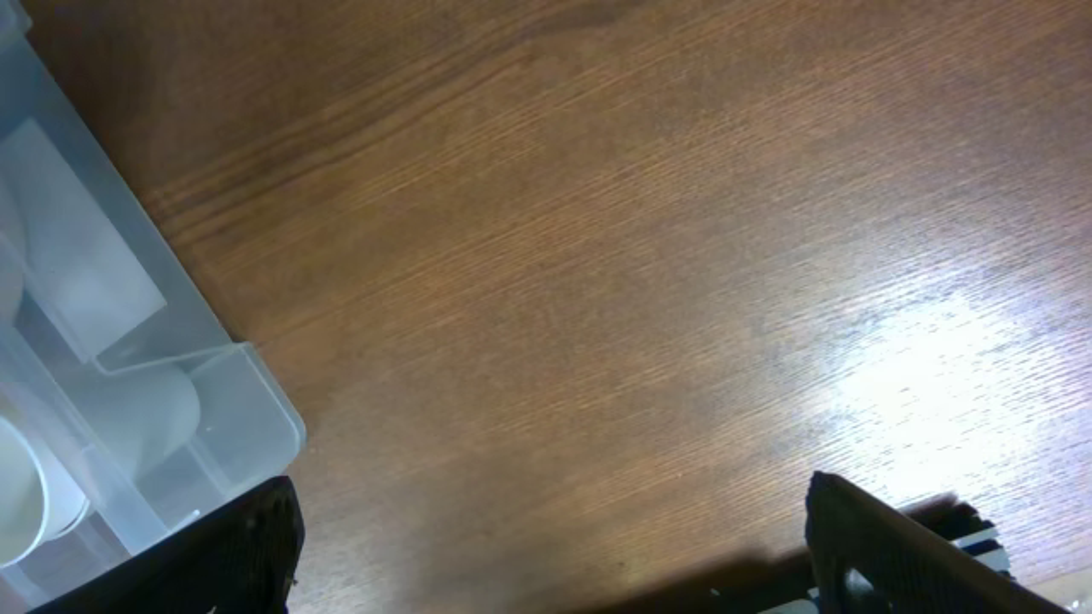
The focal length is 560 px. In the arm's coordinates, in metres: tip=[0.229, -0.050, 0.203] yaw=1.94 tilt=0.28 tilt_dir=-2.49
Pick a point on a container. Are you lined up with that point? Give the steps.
Container: pixel (120, 347)
Where the gripper would land: (573, 306)
Gap right in the picture ~ -0.270 m
Gap up in the picture ~ -0.030 m
Picture right, in the arm's axes = (cos(yaw), sin(yaw)) = (cos(1.94), sin(1.94)) = (-0.361, 0.933)
Picture up, in the arm's axes = (-sin(yaw), cos(yaw)) = (-0.933, -0.361)
Move = gap right * picture right + gap up * picture up = -0.270 * (-0.361, 0.933) + (-0.030) * (-0.933, -0.361) = (0.125, -0.241) m
Goal = tip + move = (0.229, -0.050) + (0.125, -0.241) = (0.354, -0.291) m
Length of the move = sqrt(0.125**2 + (-0.241)**2) = 0.271 m
Lined up (within 0.02 m)? 0.271 >= 0.02, so no
